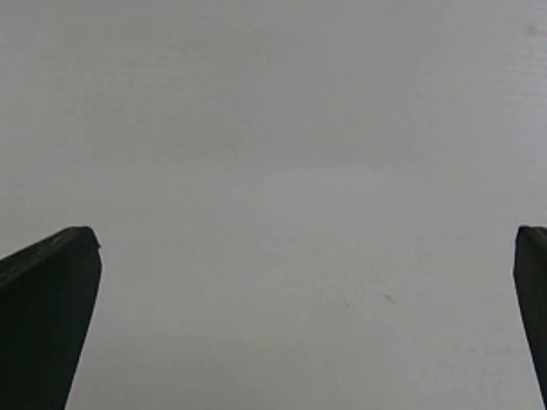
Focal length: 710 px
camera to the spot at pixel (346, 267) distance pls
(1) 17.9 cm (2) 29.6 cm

2

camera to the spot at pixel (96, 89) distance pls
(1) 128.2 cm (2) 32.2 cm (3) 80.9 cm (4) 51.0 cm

2

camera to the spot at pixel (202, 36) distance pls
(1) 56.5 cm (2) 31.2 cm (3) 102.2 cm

2

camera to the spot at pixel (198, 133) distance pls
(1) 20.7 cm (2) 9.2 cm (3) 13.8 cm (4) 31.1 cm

4

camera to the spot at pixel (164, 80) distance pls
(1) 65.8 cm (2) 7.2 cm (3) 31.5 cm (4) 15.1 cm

3

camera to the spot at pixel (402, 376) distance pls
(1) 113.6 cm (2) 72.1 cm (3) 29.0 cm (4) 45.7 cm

3

